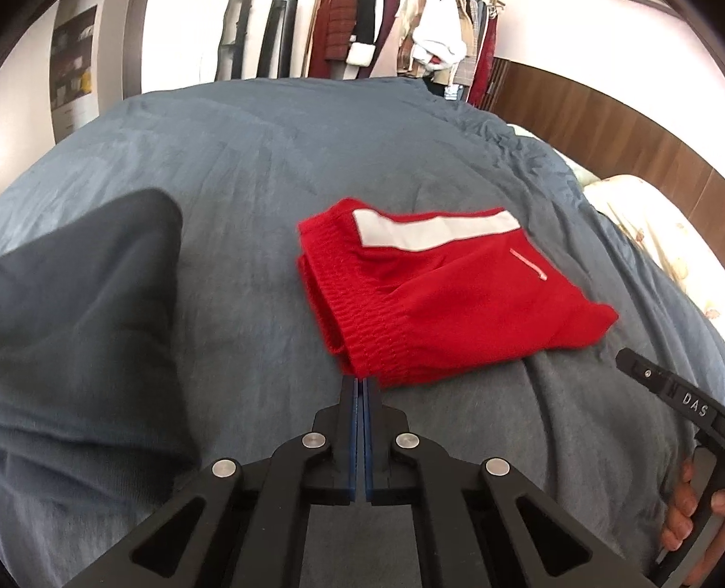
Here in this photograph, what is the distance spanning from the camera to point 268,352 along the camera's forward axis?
0.514 ft

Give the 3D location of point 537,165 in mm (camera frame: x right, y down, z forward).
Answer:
(452, -342, 600)

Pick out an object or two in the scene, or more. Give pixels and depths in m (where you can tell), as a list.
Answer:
- red pants (438,297)
- wooden headboard (622,132)
- grey-blue bedspread (250,180): 0.288 m
- dark folded garment (80,293)

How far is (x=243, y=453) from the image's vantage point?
0.114 metres

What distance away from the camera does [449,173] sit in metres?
0.432

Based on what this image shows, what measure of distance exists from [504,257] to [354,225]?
0.168 metres

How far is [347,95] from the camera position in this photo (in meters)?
0.814

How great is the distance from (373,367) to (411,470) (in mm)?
65

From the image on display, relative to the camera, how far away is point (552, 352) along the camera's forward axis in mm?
196

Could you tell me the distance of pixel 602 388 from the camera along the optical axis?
18.0 centimetres

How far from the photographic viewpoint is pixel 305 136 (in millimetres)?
422

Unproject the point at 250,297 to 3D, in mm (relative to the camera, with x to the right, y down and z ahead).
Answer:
(-74, 2, 182)

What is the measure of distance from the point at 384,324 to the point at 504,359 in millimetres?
92

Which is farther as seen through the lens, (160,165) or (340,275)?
(160,165)

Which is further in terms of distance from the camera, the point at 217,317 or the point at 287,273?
the point at 287,273

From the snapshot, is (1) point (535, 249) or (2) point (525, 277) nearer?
(2) point (525, 277)

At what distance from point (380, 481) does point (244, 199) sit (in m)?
0.271

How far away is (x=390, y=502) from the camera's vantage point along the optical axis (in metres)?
0.060
